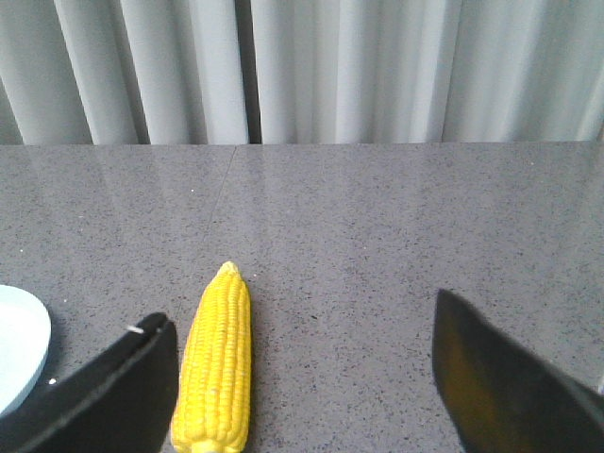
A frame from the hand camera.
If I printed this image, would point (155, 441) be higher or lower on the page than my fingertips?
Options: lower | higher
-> lower
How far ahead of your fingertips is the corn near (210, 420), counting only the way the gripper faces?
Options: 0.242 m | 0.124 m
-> 0.124 m
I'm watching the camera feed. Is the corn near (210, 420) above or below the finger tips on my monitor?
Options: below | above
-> below
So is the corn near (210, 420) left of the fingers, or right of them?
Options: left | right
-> left
